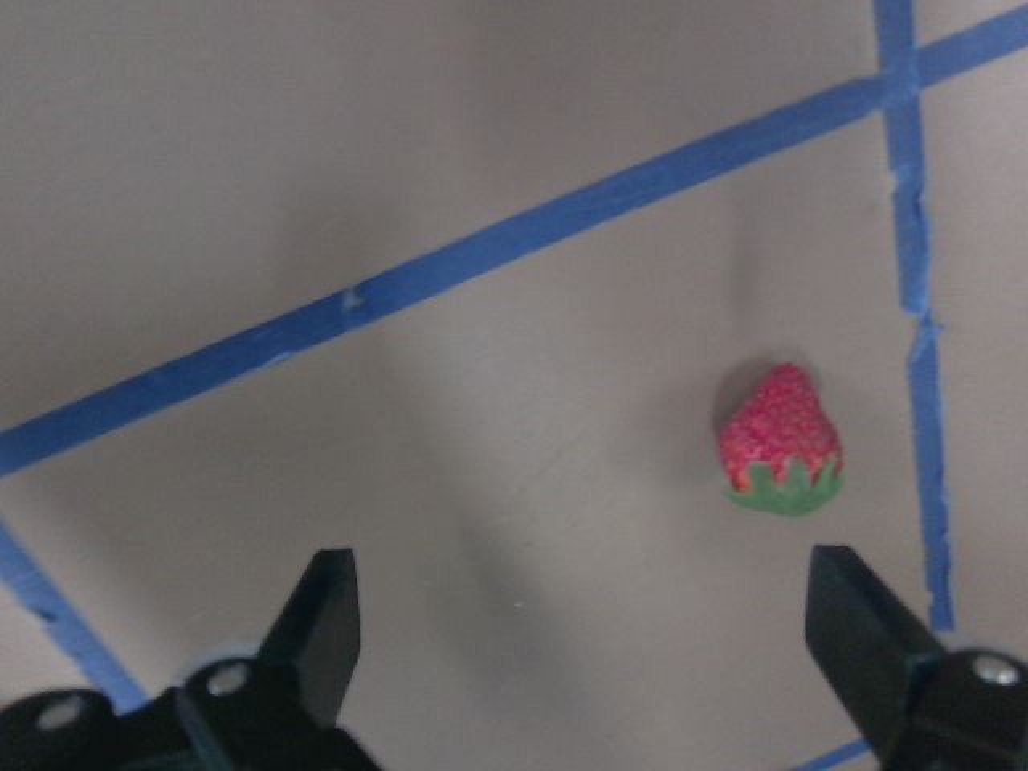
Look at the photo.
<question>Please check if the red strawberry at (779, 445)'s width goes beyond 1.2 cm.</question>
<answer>Yes</answer>
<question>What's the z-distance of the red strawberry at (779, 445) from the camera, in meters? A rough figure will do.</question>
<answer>0.19</answer>
